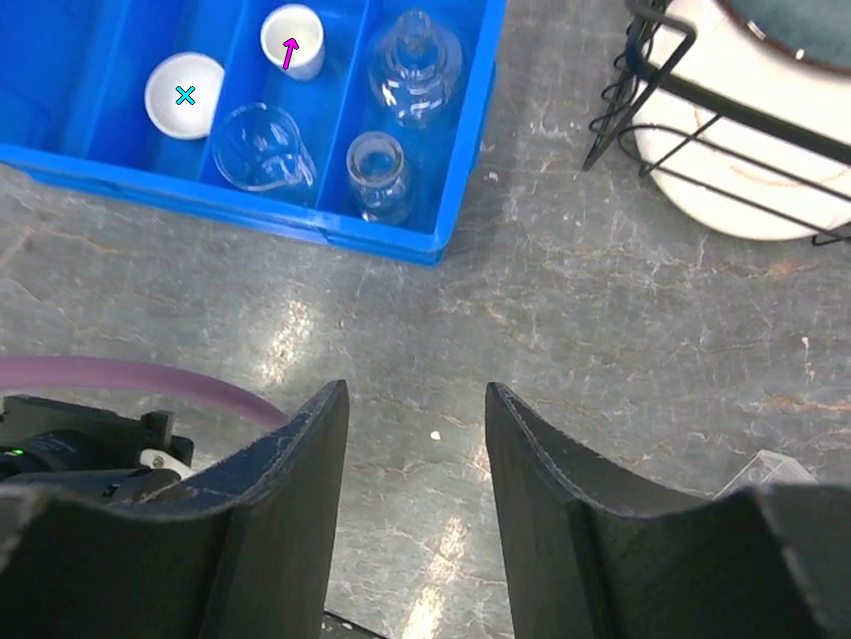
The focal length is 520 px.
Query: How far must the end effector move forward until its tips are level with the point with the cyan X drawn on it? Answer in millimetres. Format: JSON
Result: {"result_mm": 301}
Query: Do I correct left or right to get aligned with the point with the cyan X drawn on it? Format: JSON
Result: {"result": "left"}
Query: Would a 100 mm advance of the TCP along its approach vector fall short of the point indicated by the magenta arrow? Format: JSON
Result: {"result": true}
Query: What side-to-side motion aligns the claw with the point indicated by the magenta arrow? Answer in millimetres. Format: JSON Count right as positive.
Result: {"right_mm": -92}
